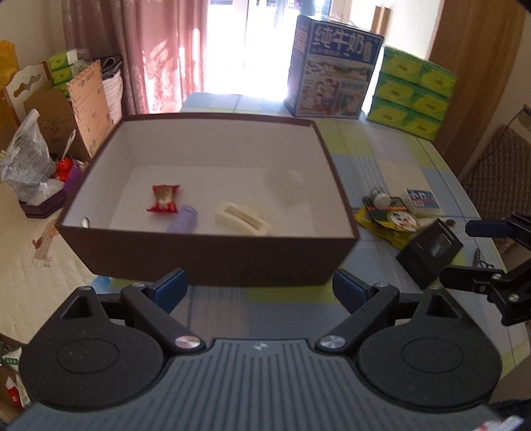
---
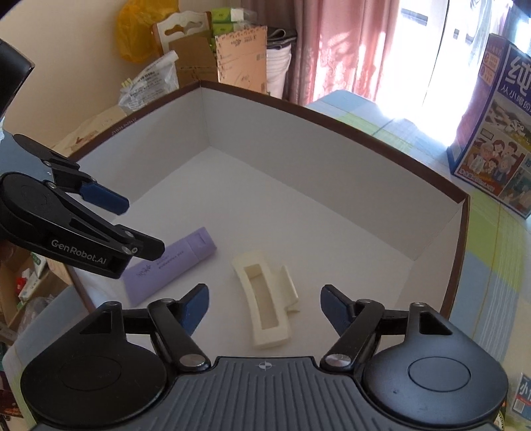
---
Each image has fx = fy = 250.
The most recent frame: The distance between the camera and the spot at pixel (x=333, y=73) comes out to 1.22 metres.
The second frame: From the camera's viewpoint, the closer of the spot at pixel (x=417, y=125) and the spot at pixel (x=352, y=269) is the spot at pixel (x=352, y=269).
